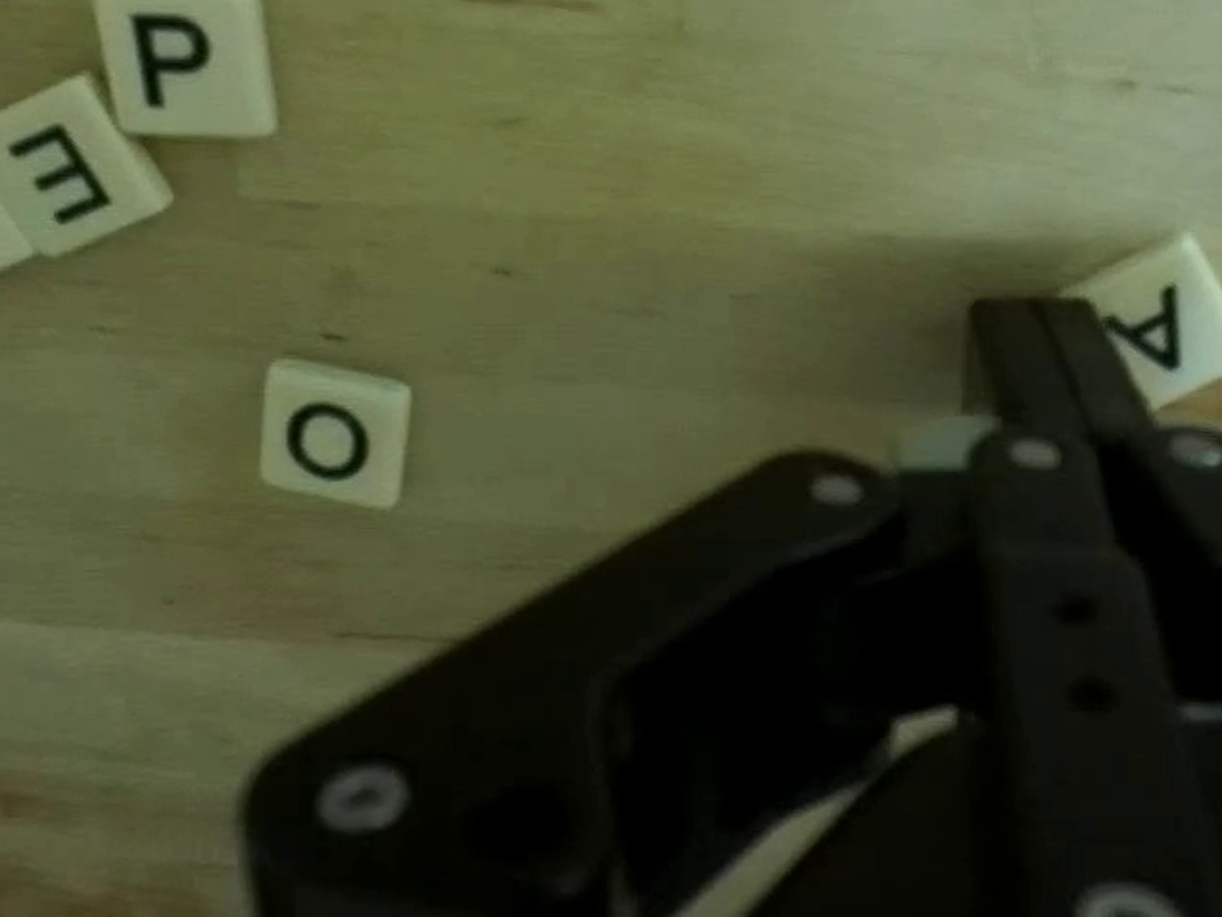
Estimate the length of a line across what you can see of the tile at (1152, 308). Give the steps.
Physical span ≈ 1.9 cm
Edges: (1124, 257), (1197, 390)
Span in pixels = √((1197 - 1124)² + (390 - 257)²) = 152 px
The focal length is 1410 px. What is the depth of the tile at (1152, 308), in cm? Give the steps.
Depth = focal length × physical span / span in pixels = 1410 × 1.9 / 152 = 17.6 cm
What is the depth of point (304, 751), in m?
0.090
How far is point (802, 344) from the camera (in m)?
0.179
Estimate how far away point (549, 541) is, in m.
0.195
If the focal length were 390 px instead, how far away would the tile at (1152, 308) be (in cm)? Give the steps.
Depth = focal length × physical span / span in pixels = 390 × 1.9 / 152 = 4.9 cm
